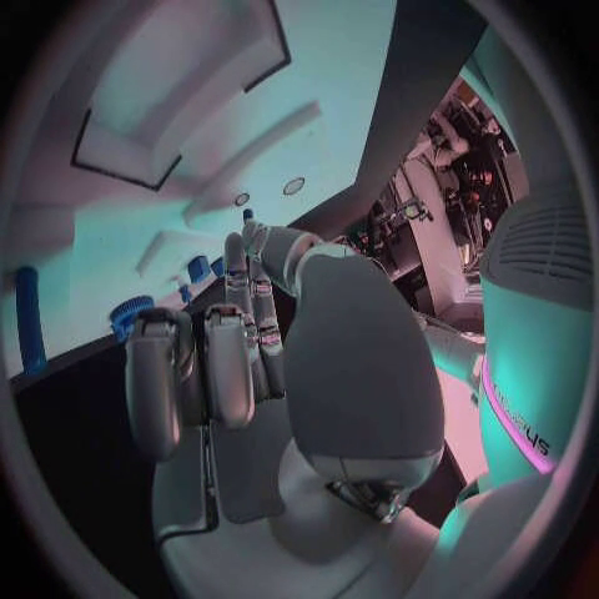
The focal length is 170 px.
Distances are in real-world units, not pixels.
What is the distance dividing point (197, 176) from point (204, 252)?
0.316 ft

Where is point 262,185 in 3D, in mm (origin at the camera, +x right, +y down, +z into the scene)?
(-26, -71, 120)

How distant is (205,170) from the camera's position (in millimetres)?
79

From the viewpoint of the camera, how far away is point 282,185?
136 mm

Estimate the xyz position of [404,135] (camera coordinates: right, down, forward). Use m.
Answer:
(0.135, -0.162, 0.145)

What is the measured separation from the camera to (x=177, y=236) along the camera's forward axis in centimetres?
11.5

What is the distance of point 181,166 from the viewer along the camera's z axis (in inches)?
2.62

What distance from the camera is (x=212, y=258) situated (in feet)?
0.611

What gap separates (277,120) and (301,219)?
186 millimetres

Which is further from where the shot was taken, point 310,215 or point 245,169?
point 310,215

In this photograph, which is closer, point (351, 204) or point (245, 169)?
point (245, 169)

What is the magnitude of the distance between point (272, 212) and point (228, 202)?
2.68 inches

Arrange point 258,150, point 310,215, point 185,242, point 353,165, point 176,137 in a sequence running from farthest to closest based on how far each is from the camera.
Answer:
point 310,215
point 353,165
point 185,242
point 258,150
point 176,137

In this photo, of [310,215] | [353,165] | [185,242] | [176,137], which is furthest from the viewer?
[310,215]

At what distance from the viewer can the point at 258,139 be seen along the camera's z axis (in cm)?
8.1

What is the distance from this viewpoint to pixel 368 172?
0.211 meters

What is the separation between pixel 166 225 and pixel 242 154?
68mm

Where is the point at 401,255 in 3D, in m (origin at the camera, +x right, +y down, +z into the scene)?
(0.973, -0.320, 1.362)

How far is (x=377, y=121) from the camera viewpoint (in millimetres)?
109

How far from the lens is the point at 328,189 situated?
20.1 centimetres

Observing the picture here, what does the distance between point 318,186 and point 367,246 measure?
19.89 inches

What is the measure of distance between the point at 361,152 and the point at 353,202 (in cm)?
18.2

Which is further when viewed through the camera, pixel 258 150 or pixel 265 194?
pixel 265 194
